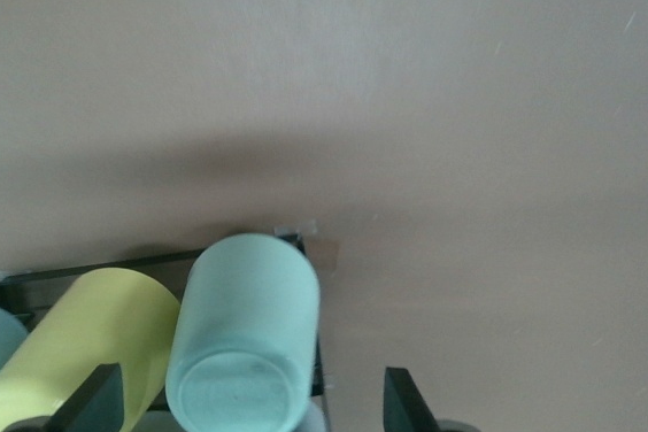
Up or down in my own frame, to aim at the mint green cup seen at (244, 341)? up
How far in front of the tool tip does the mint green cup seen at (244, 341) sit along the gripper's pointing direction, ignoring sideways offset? 0.6 cm
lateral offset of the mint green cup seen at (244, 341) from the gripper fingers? left 0.5 cm
